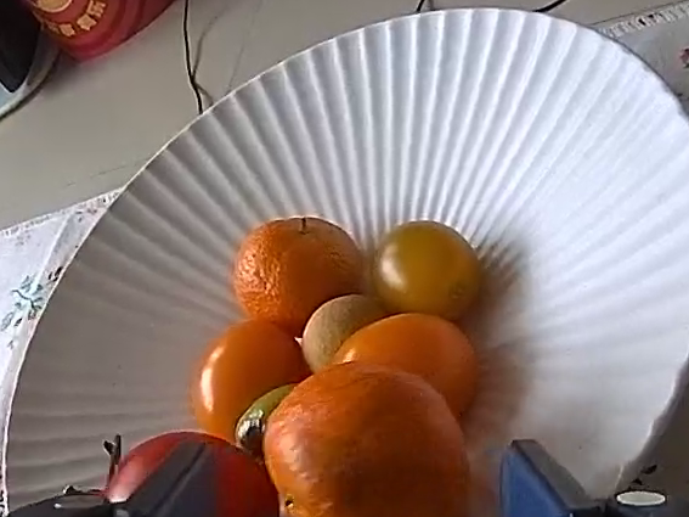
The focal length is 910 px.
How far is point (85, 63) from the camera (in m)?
1.343
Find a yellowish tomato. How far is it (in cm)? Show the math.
Location: (427, 270)
Opposite edges: (375, 260), (483, 277)
Apparent size = √((483 - 375)² + (277 - 260)²) = 109 px
Real size ≈ 2.9 cm
Distance from the camera = focal length × real size / apparent size = 910 × 2.9 / 109 = 24.2 cm
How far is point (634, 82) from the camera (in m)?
0.218
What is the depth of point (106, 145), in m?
1.158
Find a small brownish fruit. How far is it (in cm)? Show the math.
Location: (339, 331)
Opposite edges: (304, 354), (369, 295)
Apparent size = √((369 - 304)² + (354 - 295)²) = 88 px
Real size ≈ 2.3 cm
Distance from the camera = focal length × real size / apparent size = 910 × 2.3 / 88 = 23.8 cm
